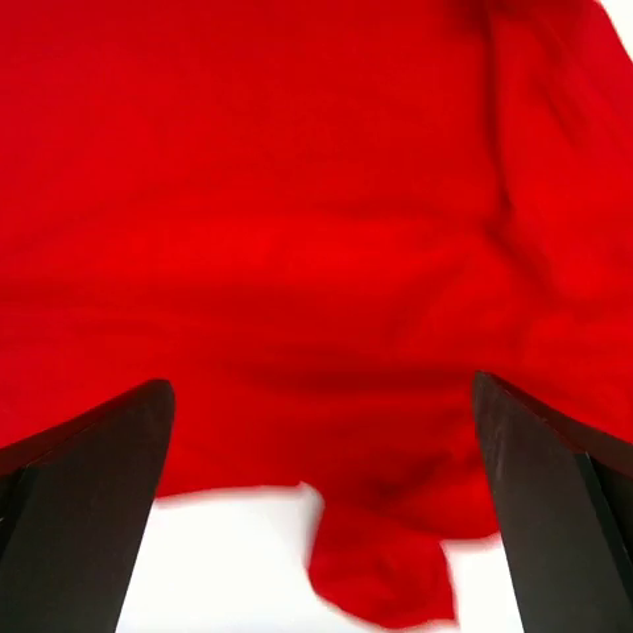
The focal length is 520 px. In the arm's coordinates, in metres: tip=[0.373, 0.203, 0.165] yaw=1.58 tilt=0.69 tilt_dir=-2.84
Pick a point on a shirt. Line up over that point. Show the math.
Shirt: at (311, 198)
Spot straight below the gripper: (389, 303)
Offset right in the picture ≈ -0.041 m
Offset up in the picture ≈ 0.054 m
Picture right, in the arm's axes = (cos(yaw), sin(yaw)) = (cos(1.58), sin(1.58)) = (-0.009, 1.000)
Picture up, in the arm's axes = (-sin(yaw), cos(yaw)) = (-1.000, -0.009)
Move = offset right × picture right + offset up × picture up = -0.041 × (-0.009, 1.000) + 0.054 × (-1.000, -0.009) = (-0.054, -0.041) m
Goal = tip + move = (0.373, 0.203) + (-0.054, -0.041) = (0.319, 0.162) m
Length of the move = √((-0.054)² + (-0.041)²) = 0.068 m
Lined up already (within 0.02 m)? 0.068 ≥ 0.02, so no
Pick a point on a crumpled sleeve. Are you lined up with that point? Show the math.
Crumpled sleeve: at (377, 567)
Spot straight below the gripper: (389, 303)
Offset right in the picture ≈ -0.007 m
Offset up in the picture ≈ -0.170 m
Picture right, in the arm's axes = (cos(yaw), sin(yaw)) = (cos(1.58), sin(1.58)) = (-0.009, 1.000)
Picture up, in the arm's axes = (-sin(yaw), cos(yaw)) = (-1.000, -0.009)
Move = offset right × picture right + offset up × picture up = -0.007 × (-0.009, 1.000) + (-0.170) × (-1.000, -0.009) = (0.170, -0.005) m
Goal = tip + move = (0.373, 0.203) + (0.170, -0.005) = (0.543, 0.198) m
Length of the move = √(0.170² + (-0.005)²) = 0.170 m
Lined up (within 0.02 m)? 0.170 ≥ 0.02, so no
